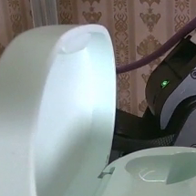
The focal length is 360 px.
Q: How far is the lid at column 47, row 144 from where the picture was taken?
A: 7.5 centimeters or so.
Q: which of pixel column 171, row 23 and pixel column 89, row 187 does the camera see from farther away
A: That's pixel column 171, row 23.
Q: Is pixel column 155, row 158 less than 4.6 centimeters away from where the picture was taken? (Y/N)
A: N
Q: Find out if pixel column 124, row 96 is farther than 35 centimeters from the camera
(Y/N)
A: Y
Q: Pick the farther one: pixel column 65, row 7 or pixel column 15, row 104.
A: Pixel column 65, row 7, I'd say.
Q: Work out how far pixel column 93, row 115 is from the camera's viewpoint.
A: Approximately 9.7 centimeters.
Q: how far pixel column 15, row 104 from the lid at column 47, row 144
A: 2.5 centimeters
